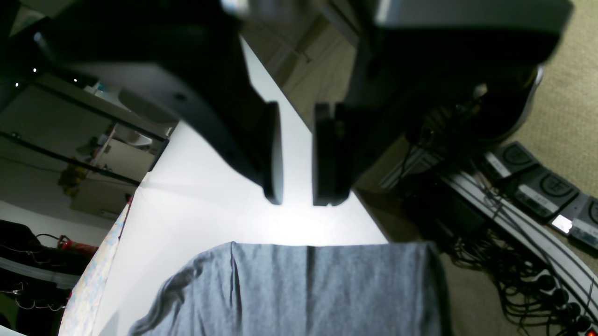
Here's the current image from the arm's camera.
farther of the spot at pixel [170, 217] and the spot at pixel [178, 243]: the spot at pixel [170, 217]
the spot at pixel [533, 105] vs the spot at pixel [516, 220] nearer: the spot at pixel [516, 220]
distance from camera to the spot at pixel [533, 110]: 76.9 cm
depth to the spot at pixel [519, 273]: 62.1 cm
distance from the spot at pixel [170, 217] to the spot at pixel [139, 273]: 13.0 cm
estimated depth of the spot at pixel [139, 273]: 55.2 cm
